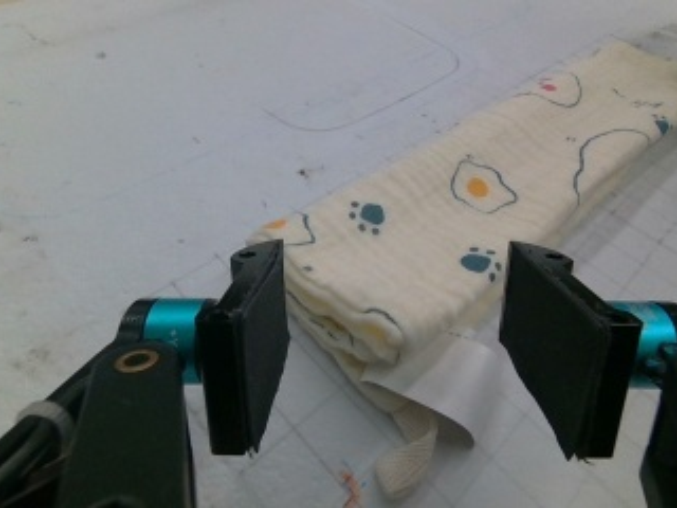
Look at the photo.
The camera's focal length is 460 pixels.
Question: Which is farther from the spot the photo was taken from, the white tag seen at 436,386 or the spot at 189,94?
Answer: spot at 189,94

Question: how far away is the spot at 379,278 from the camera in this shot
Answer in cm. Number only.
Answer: 15

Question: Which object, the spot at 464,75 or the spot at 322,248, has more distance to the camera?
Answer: spot at 464,75

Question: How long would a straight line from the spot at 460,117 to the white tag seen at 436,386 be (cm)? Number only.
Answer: 17

